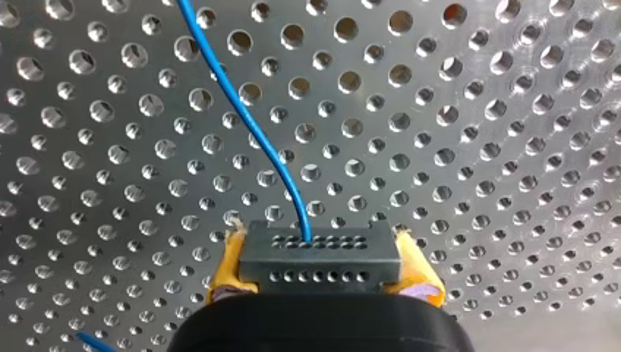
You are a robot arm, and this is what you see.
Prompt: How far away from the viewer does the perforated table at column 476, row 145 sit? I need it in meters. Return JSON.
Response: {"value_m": 0.195}

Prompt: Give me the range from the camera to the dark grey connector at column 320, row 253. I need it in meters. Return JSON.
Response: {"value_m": 0.113}

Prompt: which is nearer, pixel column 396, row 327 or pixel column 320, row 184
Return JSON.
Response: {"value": "pixel column 396, row 327"}

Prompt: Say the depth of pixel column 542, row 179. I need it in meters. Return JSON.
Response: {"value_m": 0.208}

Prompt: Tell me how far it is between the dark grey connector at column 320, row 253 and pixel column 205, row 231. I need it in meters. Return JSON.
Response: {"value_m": 0.115}

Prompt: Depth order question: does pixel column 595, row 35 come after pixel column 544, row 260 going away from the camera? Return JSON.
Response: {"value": false}

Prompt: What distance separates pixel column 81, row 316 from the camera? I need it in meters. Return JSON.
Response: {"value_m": 0.242}

